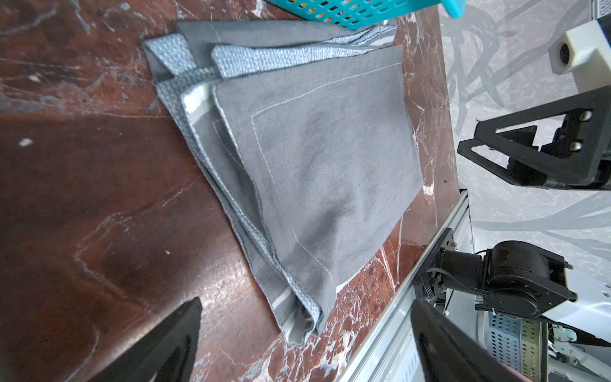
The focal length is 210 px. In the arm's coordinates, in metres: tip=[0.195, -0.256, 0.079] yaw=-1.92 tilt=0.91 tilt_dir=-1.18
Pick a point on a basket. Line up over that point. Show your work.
Basket: pixel (348, 13)
Where the gripper would land: (235, 277)
Offset right in the picture ≈ 0.075 m
Offset up in the picture ≈ 0.197 m
Picture right, in the arm's axes = (cos(yaw), sin(yaw)) = (cos(-1.92), sin(-1.92)) = (-0.342, -0.940)
Picture up, in the arm's axes = (-sin(yaw), cos(yaw)) = (0.940, -0.342)
Move = offset right * picture right + offset up * picture up = 0.075 * (-0.342, -0.940) + 0.197 * (0.940, -0.342) = (0.160, -0.138) m
Goal = tip + move = (0.195, -0.256) + (0.160, -0.138) = (0.355, -0.394) m
Length of the move = sqrt(0.160^2 + (-0.138)^2) = 0.211 m
Lined up already (within 0.02 m)? 0.211 >= 0.02, so no
